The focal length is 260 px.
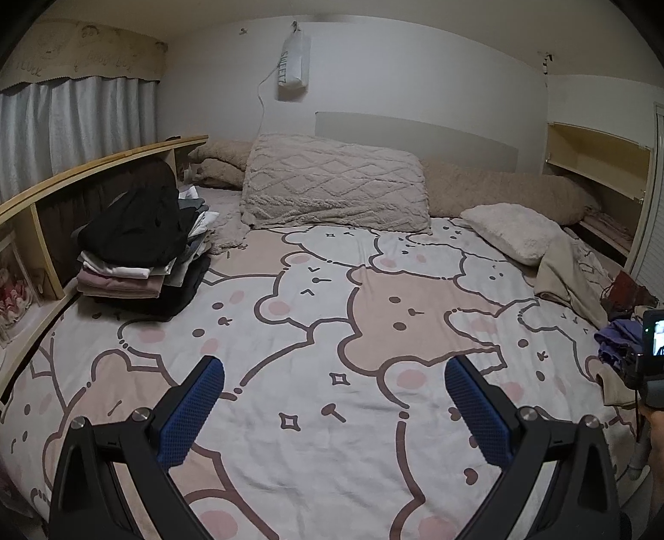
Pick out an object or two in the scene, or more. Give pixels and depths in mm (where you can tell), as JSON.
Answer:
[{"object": "bear-print bedspread", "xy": [335, 310], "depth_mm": 499}, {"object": "beige blanket", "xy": [562, 271]}, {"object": "wooden shelf", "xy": [78, 172]}]

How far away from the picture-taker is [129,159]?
59.2cm

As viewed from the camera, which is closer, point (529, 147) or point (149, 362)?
point (149, 362)

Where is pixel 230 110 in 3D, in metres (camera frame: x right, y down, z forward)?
(-0.497, -0.793, 1.067)

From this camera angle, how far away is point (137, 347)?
14.07 inches

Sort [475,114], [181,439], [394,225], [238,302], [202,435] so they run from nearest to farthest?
[181,439] → [202,435] → [238,302] → [394,225] → [475,114]

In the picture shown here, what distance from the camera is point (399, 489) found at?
0.207m

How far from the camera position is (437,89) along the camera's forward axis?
3.316 ft

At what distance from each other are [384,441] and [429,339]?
0.212 meters

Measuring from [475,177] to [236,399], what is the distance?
124.0cm

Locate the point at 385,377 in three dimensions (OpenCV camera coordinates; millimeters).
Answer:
(78, 156, 358)

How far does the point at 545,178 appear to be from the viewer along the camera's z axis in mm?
996

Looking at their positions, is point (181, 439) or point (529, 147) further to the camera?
point (529, 147)

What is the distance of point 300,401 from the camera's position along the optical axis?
0.321 meters

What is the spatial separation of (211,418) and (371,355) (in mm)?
256

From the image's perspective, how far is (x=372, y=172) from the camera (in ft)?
2.957

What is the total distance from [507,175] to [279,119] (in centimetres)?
115.7

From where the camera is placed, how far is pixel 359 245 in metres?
0.752
